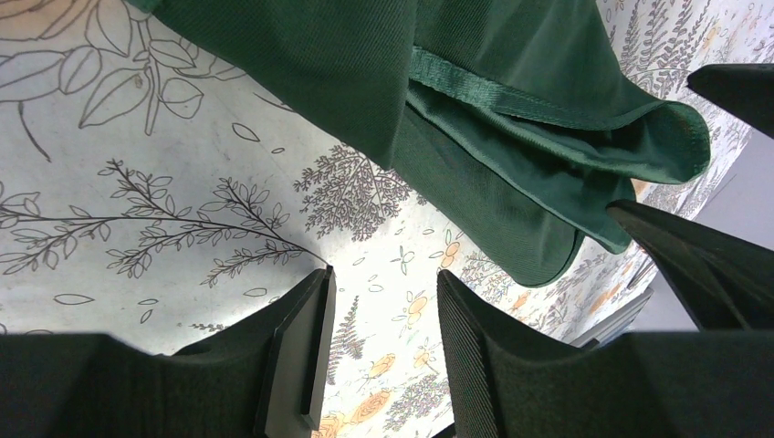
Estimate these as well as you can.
Q1. How far do I shift left or right to line up with the dark green satin-like cloth napkin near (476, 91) in millimetres? No need to be exact. Format: JSON Positive means right.
A1. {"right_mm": 29}

Q2. find the forward offset of the dark green satin-like cloth napkin from the fingertips along the gripper's pointing direction
(Unit: millimetres) No need to be exact. Format: JSON
A2. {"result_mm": 26}

